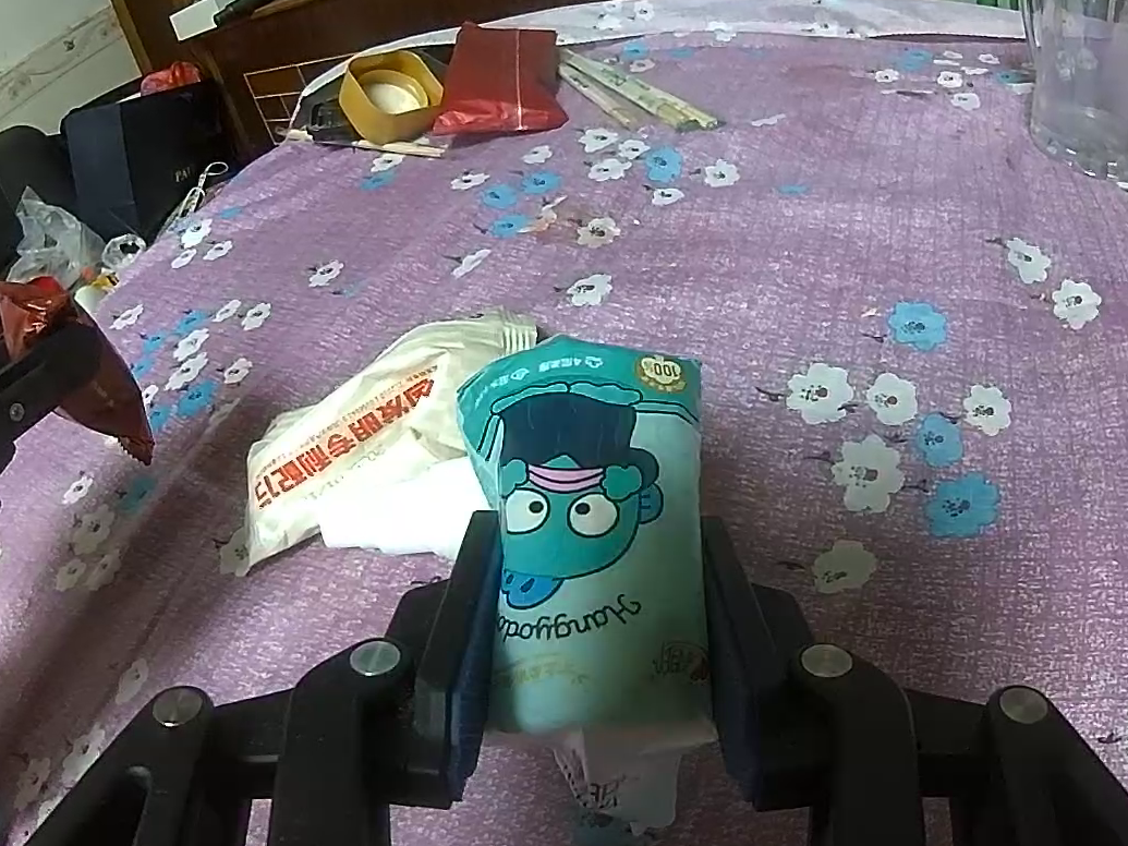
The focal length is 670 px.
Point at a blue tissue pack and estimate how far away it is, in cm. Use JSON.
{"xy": [582, 438], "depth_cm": 11.3}
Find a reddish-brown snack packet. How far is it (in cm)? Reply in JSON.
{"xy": [110, 403], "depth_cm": 17.7}
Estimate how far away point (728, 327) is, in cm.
25.0
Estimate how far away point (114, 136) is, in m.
0.927
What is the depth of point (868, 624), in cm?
15.7
